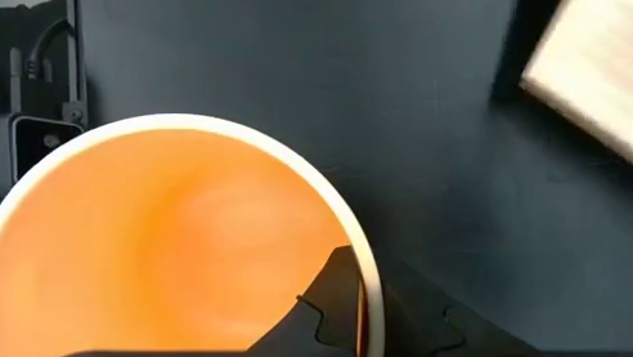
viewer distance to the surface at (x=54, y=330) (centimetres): 10.4
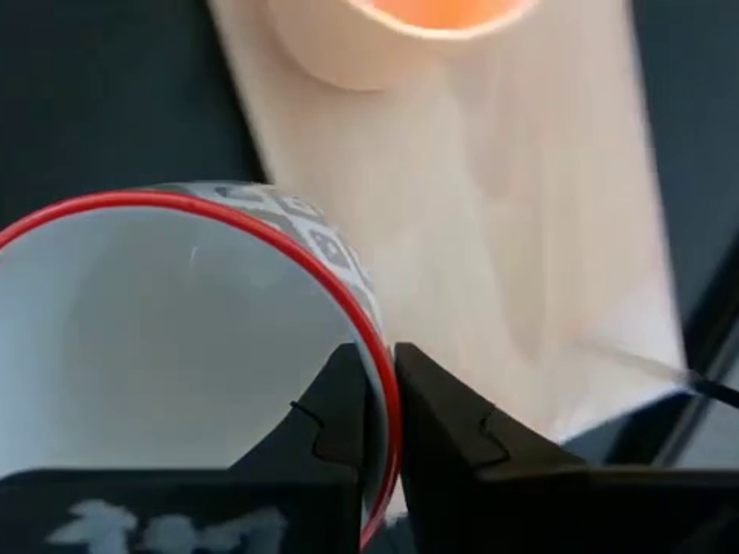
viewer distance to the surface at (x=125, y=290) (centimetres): 11.4
